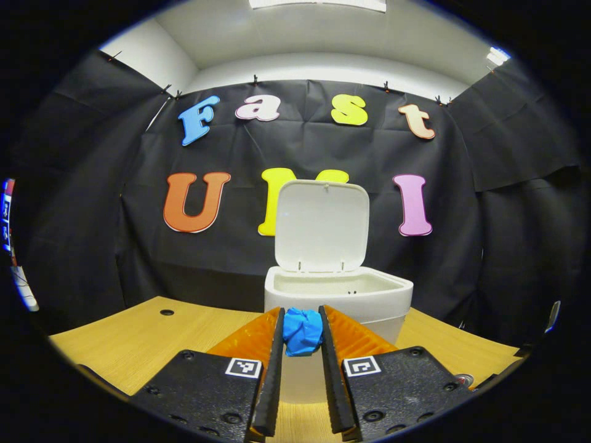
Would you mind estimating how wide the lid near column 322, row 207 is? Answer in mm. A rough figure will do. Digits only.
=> 178
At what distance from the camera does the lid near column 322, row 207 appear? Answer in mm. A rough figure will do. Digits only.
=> 359
